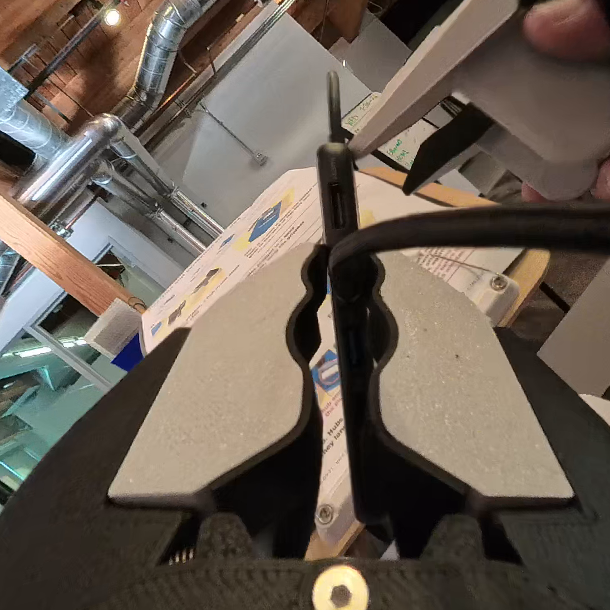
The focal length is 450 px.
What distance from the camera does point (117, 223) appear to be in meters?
3.914

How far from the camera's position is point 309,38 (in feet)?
15.124

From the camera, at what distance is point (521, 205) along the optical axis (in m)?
0.059

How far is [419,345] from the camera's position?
0.285 feet

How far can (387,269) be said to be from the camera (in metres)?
0.110

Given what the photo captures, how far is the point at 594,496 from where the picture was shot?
6.0cm

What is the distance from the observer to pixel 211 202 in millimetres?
4557

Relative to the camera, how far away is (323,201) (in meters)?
0.138

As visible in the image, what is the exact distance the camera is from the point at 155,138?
14.191 ft
